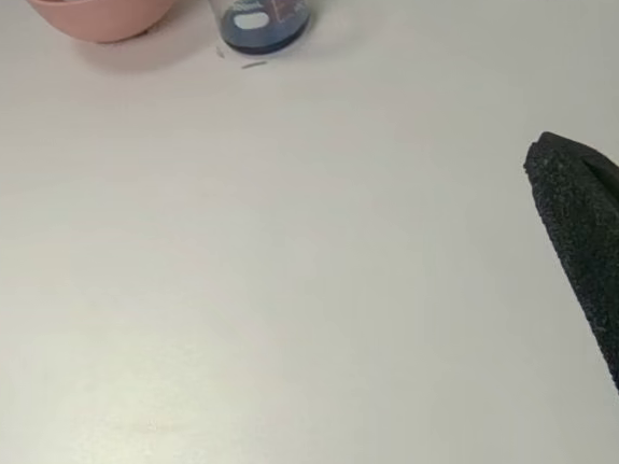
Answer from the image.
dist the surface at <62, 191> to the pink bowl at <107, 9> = 14.6 cm
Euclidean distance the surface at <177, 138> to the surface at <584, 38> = 28.7 cm
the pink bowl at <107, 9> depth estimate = 51.2 cm
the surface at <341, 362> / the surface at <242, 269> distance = 8.6 cm
